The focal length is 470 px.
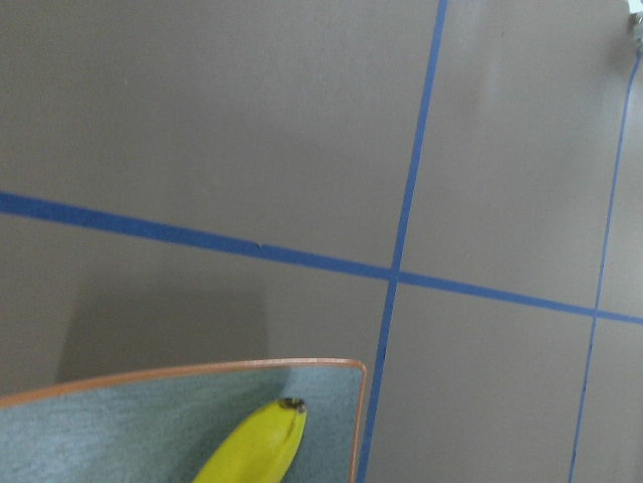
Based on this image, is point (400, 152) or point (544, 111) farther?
point (544, 111)

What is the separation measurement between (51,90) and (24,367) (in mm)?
145

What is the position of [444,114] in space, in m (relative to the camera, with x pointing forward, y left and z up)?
(0.421, -0.111, 0.117)

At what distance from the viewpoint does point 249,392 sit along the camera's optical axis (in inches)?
10.28

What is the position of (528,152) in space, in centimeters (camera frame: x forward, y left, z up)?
(51.0, -22.7, 10.0)

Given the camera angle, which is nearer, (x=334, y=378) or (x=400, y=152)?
(x=334, y=378)

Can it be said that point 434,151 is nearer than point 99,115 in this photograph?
No

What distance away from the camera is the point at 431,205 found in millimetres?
422

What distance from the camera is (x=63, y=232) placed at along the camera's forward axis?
0.814ft

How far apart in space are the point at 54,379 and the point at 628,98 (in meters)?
0.753

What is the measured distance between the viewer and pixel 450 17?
41.4 centimetres

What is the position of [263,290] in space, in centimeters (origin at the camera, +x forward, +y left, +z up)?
(32.4, 4.0, -3.3)

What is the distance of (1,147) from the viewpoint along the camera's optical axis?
228 mm

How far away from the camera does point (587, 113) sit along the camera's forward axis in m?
0.581

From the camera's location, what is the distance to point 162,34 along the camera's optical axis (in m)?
0.269

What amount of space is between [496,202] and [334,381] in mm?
290

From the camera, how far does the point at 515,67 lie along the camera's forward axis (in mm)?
481

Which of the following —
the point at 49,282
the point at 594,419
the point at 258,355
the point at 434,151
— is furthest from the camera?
the point at 594,419

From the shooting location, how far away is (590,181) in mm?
601

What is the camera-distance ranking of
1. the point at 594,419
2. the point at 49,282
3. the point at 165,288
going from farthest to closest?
the point at 594,419, the point at 165,288, the point at 49,282

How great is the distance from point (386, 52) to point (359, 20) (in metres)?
0.035

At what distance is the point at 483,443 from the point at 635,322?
40.3 centimetres

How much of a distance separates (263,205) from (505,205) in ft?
0.958
